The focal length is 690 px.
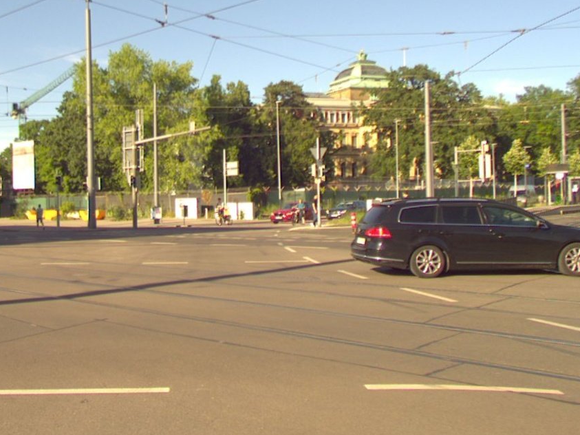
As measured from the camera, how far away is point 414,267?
43.7 ft

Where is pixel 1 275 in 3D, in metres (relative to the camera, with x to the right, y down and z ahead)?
(-6.52, 1.31, 14.76)

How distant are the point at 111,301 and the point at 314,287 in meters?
3.61

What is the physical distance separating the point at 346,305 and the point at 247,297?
1669 mm

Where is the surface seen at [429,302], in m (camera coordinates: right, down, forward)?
(1.97, 1.20, 10.70)

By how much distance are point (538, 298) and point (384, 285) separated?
100 inches

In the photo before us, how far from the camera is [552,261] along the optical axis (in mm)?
13771

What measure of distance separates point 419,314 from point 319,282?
3.90 metres

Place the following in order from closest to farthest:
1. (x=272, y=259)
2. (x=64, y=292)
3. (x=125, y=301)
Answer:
1. (x=125, y=301)
2. (x=64, y=292)
3. (x=272, y=259)

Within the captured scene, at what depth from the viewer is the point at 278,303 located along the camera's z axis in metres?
10.3

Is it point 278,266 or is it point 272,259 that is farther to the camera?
point 272,259

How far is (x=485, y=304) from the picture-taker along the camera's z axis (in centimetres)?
1039

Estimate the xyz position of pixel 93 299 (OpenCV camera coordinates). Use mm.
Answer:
(-3206, 1311, 10958)

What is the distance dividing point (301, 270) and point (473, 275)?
3.43 metres

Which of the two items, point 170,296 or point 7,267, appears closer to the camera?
point 170,296

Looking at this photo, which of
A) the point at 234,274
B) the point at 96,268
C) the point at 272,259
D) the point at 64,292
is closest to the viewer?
the point at 64,292

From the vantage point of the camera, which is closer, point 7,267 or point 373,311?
point 373,311

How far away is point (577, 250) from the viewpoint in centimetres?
1402

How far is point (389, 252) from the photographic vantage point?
13.2 meters

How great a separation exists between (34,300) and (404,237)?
673 centimetres

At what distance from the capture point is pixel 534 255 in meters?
13.8

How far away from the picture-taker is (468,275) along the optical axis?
45.5ft

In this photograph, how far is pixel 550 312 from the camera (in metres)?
9.70
